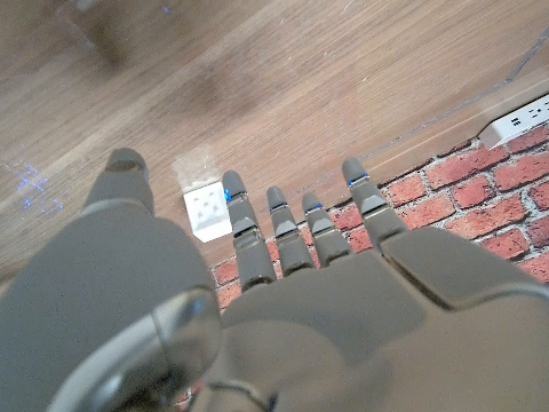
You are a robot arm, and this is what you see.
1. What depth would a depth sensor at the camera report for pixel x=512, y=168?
0.636 m
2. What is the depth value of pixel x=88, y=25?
0.135 m
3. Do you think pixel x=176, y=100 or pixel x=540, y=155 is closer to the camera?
Pixel x=176, y=100
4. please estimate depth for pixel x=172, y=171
0.280 m
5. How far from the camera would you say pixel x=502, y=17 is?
0.270 m
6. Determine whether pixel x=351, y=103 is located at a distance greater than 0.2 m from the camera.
Yep
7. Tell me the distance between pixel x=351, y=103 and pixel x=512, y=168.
0.600 m
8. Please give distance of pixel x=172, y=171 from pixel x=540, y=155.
0.832 m
